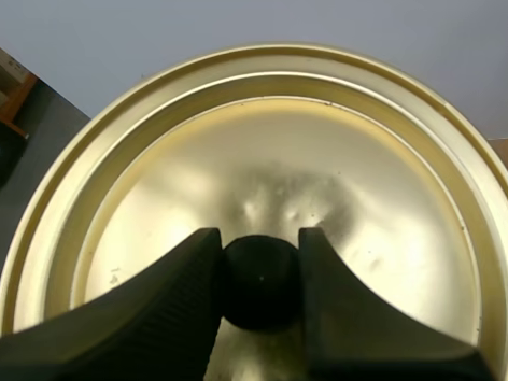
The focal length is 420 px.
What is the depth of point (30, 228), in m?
0.133
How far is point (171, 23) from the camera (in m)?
0.378
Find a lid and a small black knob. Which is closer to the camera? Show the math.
Lid: pixel (274, 140), depth: about 15.4 cm
Small black knob: pixel (260, 269), depth: about 11.0 cm
Compare the depths: 11.0 < 15.4
Closer to the camera: small black knob
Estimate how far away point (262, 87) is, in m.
0.157
